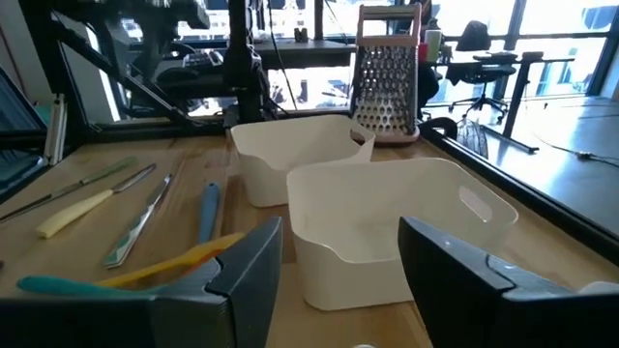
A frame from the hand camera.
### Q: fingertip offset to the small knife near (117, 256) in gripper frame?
22.2 cm left, 14.4 cm down, 18.3 cm forward.

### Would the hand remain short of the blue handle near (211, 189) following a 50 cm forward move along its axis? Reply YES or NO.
NO.

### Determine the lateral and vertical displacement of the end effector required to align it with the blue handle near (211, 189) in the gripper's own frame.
16.3 cm left, 12.7 cm down.

